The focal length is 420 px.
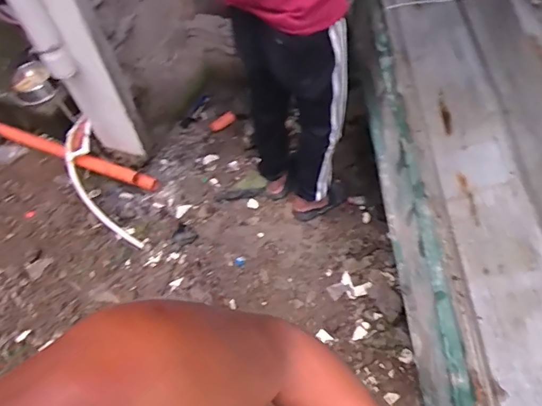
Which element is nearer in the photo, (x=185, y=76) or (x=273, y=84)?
(x=273, y=84)

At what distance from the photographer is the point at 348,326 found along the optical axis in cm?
145.1

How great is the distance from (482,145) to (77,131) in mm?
1602

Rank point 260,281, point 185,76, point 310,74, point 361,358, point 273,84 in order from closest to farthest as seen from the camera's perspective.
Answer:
point 310,74 < point 273,84 < point 361,358 < point 260,281 < point 185,76

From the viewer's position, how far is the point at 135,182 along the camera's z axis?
181.3 cm

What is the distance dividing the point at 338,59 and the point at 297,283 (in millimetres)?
810

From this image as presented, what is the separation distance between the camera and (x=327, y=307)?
147.7cm

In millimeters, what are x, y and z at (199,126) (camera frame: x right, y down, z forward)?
(-346, -369, 2033)

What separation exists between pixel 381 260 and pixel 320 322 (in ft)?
1.043

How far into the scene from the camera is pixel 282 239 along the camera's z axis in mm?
1591

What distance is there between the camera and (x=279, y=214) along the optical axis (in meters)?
1.610

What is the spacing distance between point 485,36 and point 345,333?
41.83 inches

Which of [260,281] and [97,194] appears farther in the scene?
[97,194]

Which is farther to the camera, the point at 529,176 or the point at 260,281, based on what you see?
the point at 260,281

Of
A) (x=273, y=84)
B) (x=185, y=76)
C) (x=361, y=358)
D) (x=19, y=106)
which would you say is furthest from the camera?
(x=185, y=76)

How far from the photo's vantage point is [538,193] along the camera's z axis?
43.50 inches

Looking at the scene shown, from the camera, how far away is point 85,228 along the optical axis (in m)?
1.779

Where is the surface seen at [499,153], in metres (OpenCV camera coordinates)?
(0.676, -0.147, 1.241)

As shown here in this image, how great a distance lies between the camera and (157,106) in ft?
6.134

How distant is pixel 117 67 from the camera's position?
4.967 ft

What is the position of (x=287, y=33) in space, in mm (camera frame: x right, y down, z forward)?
(38, -382, 946)

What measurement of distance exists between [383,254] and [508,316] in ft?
1.587

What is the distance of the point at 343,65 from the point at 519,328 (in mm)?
815
